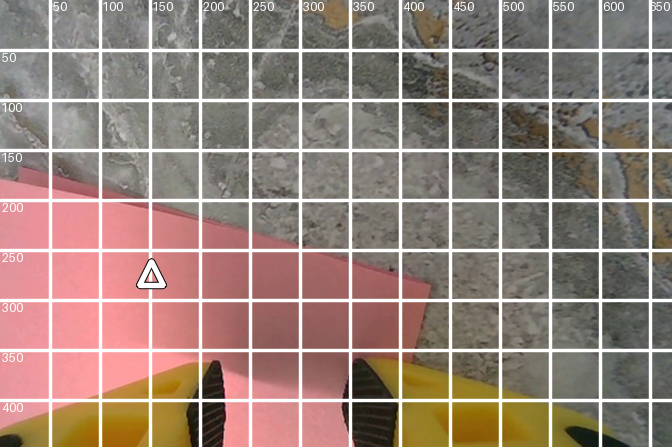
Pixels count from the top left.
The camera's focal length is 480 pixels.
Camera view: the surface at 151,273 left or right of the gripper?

left

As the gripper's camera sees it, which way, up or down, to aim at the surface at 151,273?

up

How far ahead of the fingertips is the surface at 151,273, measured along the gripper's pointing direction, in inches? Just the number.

0.7

